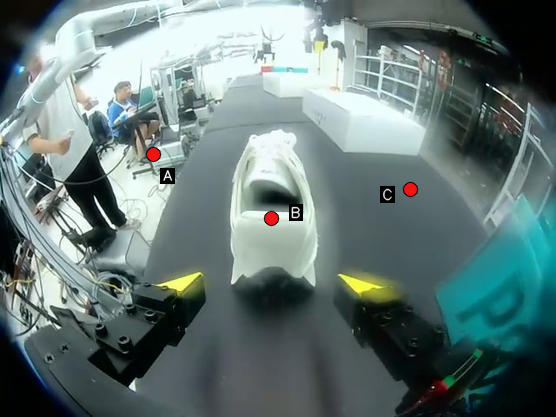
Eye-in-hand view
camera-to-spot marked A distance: 161.5 cm
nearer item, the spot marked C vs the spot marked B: the spot marked B
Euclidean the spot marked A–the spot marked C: 212.1 cm
